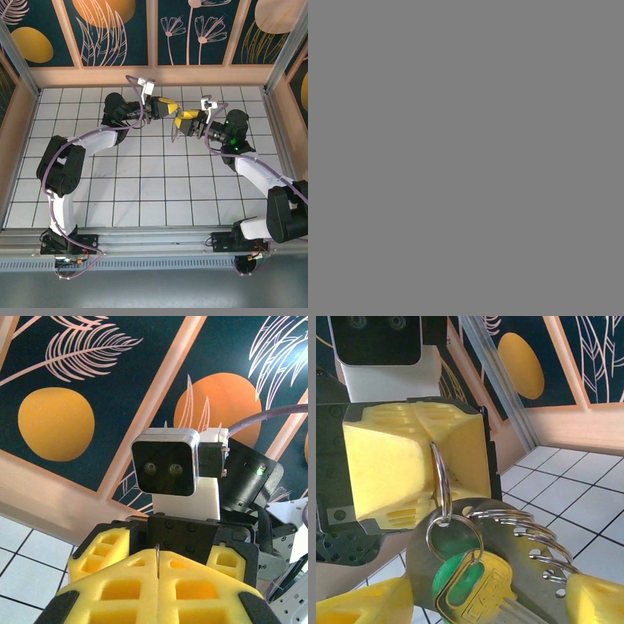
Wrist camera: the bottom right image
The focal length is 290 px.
### Give me the side offset to the key near (475, 591), measured from the fingertips. Answer in a sentence.
The horizontal offset in the image from the tool tip to the key near (475, 591) is 4 mm left.

### To aim straight at the key near (475, 591), how far up or down in the gripper frame should the gripper travel? Answer in a sentence.
In the end effector frame, the vertical misalignment between the approach axis and the key near (475, 591) is 1 mm down.

